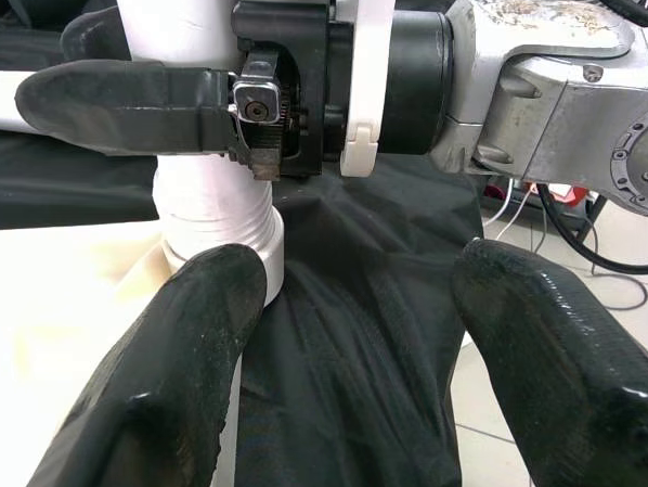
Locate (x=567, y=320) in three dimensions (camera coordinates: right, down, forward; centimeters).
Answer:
(3.5, 1.1, 6.4)

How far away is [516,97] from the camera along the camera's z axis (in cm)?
11.7

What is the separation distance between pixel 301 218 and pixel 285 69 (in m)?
0.13

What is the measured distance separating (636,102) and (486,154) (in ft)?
0.13

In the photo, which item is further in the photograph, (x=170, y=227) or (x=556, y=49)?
(x=170, y=227)

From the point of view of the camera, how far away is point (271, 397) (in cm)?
15.6

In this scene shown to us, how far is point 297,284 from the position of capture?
196mm

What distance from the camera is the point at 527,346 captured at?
7.0 cm

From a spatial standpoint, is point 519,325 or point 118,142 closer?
point 519,325

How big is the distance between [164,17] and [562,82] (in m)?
0.10

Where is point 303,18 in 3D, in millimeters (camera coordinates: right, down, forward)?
(-5, -54, 104)

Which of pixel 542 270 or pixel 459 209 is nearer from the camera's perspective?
pixel 542 270

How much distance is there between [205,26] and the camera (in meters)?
0.11

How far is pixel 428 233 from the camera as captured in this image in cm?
23.1

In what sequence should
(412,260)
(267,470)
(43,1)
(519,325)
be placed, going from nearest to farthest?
(519,325) → (267,470) → (412,260) → (43,1)

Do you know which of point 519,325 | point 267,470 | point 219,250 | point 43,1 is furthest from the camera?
point 43,1

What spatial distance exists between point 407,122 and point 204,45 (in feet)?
0.19

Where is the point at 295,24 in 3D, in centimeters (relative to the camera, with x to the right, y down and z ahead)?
(-0.7, -5.3, 10.5)

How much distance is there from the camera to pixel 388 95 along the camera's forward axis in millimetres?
117

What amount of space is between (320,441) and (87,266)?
0.11 m

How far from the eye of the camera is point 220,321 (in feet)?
0.24

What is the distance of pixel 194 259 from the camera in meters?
0.10
